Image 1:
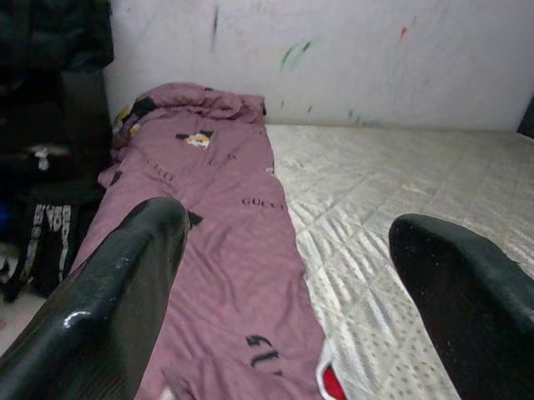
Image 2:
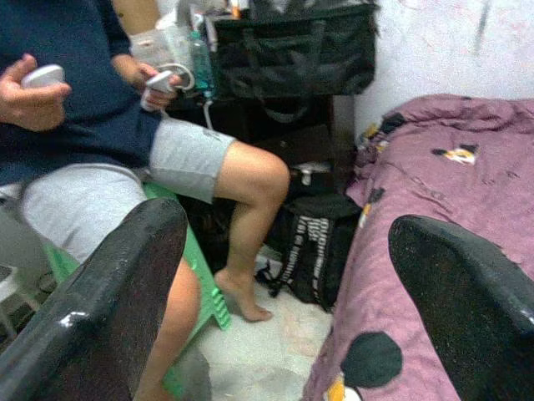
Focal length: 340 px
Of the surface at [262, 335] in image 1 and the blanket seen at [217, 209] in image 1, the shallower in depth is the surface at [262, 335] in image 1.
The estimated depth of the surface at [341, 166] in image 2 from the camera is 111 centimetres.
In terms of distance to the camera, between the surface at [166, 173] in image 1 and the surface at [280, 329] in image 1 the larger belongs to the surface at [166, 173] in image 1.
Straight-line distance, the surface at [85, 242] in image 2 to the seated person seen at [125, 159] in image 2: 21 centimetres.
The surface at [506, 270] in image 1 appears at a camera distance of 6 centimetres.
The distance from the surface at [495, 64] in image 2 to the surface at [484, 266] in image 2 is 129 centimetres.
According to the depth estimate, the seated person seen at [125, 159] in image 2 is 70 centimetres from the camera.
